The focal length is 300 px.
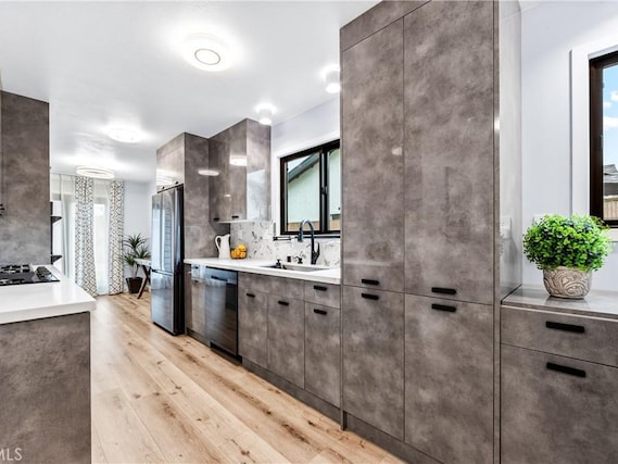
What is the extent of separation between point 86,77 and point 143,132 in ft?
4.36

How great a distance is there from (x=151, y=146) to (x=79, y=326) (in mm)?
3987

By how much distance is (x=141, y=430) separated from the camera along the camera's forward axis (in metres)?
1.86

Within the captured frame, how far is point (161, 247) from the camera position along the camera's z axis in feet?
13.1

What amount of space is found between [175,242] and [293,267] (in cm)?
174

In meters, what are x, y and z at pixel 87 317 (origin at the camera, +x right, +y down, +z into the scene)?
(-0.88, 0.34, 1.13)

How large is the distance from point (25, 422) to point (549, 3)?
10.5ft

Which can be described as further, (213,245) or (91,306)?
(213,245)

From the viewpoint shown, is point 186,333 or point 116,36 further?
point 186,333

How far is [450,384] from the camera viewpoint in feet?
4.88

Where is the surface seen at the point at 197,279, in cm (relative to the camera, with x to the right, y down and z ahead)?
(-134, 57, 349)

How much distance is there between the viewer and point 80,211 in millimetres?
5999

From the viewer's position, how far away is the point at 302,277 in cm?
220

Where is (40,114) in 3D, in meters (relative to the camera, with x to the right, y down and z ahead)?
(-2.67, -1.17, 2.83)

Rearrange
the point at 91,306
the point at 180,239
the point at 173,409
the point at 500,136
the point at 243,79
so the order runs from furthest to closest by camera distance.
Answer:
the point at 180,239 → the point at 243,79 → the point at 173,409 → the point at 500,136 → the point at 91,306

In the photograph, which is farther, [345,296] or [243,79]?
[243,79]

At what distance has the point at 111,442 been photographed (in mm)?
1740

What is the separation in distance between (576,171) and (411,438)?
1.71m

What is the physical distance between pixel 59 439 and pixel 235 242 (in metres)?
3.12

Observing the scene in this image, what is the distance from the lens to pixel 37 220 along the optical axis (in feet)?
9.00

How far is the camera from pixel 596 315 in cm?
119

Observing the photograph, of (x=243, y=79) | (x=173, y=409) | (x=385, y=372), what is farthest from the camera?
(x=243, y=79)

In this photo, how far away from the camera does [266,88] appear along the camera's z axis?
108 inches
